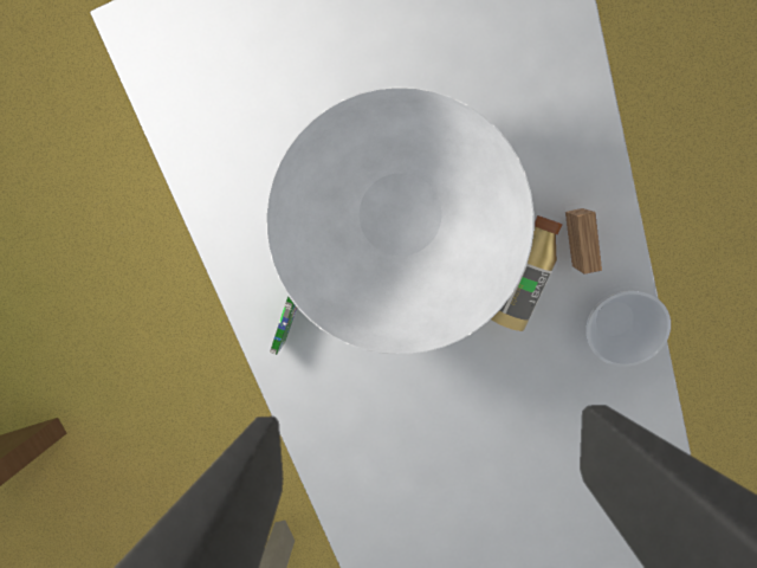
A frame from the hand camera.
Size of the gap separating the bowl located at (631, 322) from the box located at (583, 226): 0.03 m
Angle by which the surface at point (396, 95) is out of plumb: 9°
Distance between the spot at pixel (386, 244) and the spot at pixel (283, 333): 0.17 m
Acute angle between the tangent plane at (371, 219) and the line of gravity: 90°
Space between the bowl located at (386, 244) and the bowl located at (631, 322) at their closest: 0.14 m
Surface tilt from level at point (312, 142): 72°
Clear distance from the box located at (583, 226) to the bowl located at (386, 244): 0.09 m
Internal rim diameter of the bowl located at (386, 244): 0.25 m
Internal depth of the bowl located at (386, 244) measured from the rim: 0.13 m
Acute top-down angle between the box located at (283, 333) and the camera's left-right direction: 70°
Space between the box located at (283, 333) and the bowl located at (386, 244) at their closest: 0.06 m
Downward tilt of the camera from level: 74°
